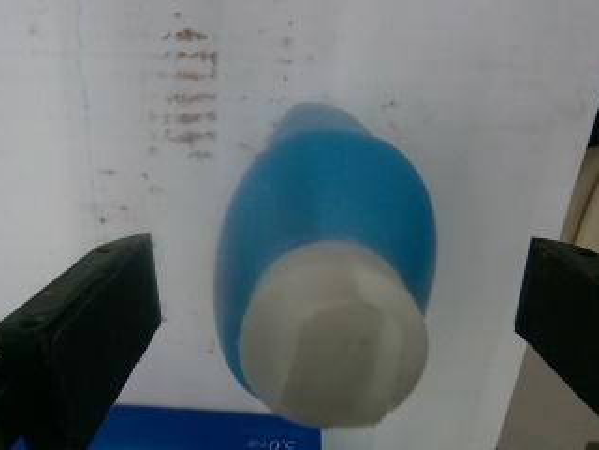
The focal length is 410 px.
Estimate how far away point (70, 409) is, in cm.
6.4
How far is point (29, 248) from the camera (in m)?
0.265
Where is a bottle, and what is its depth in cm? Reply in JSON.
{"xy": [326, 240], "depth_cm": 7.7}
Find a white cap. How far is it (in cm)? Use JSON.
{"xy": [332, 349], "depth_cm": 5.9}
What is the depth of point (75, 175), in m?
0.252
